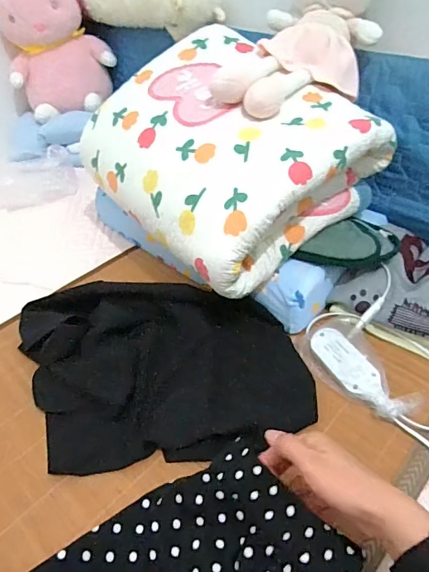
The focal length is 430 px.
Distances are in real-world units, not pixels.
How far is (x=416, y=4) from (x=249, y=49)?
32.3 cm

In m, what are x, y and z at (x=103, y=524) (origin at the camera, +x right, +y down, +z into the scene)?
(-0.116, 0.247, 0.443)

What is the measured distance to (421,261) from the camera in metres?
0.71

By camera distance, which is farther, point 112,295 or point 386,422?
point 112,295

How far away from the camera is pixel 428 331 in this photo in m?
0.59

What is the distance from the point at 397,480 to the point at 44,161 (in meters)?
0.89

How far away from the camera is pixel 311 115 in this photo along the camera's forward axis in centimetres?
60.5

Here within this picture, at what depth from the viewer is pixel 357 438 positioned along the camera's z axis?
0.51 metres

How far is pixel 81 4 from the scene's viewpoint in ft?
3.15

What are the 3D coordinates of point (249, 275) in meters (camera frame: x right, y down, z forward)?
(0.048, -0.014, 0.588)

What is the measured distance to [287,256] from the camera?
0.62 m

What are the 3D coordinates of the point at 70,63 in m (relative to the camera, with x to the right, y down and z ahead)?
(-0.330, -0.508, 0.975)

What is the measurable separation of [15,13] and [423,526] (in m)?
1.13

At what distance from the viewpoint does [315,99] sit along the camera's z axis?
2.117 ft

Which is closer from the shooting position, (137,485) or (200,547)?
(200,547)

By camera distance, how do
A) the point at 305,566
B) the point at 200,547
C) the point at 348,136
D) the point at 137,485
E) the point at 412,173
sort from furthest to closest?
the point at 412,173
the point at 348,136
the point at 137,485
the point at 200,547
the point at 305,566

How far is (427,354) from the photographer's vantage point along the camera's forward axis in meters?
0.58

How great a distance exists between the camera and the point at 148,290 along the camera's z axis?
1.930ft

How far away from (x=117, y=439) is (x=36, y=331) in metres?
0.19

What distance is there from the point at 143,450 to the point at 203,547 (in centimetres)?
13.4

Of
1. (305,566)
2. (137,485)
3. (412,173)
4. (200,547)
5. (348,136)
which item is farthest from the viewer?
(412,173)

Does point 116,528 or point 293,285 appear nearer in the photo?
point 116,528

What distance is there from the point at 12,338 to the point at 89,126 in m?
0.36
